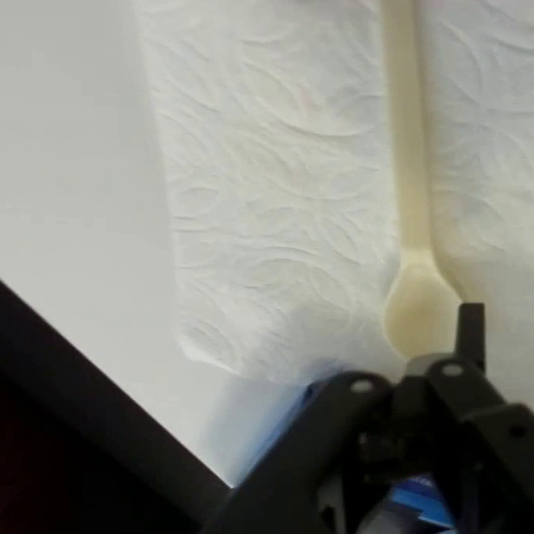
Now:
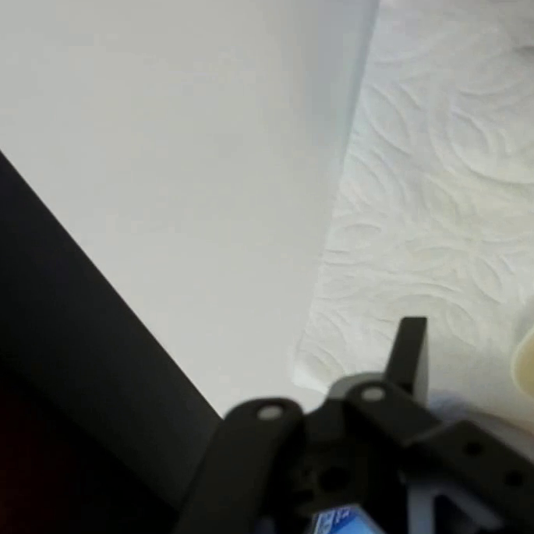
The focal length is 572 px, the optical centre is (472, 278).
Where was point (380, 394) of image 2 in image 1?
on the gripper
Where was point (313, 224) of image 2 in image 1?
[153, 191]
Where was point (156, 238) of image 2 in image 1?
[9, 213]
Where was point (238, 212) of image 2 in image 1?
[77, 182]
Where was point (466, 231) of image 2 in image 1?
[301, 189]
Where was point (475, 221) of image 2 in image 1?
[307, 179]
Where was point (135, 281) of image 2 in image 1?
[4, 259]
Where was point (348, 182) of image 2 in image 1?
[171, 144]
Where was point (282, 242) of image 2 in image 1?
[129, 211]
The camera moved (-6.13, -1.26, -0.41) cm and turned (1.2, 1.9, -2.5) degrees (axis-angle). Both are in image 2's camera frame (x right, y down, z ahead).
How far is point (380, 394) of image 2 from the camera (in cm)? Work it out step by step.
In image 1: it moves with the camera, so can't triangulate
Estimated depth ≈ 11.5 cm
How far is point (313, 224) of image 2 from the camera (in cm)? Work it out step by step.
In image 1: (153, 191)
Lens distortion: small
With the camera's turn undone = (153, 191) rotated by (-1.2, -1.9, 2.5) degrees = (133, 187)
Disparity in x = 133 − 313 = -180 px
Pixels from centre = 133 − 472 = -339 px
Depth = (focal length × move right − pixels from centre × move ahead) / disparity = (572 × (-6.13) − (-339) × (-0.41)) / (-180) = (-3506.36 − 138.99) / (-180) = -3645.35 / (-180) = 20.3 cm
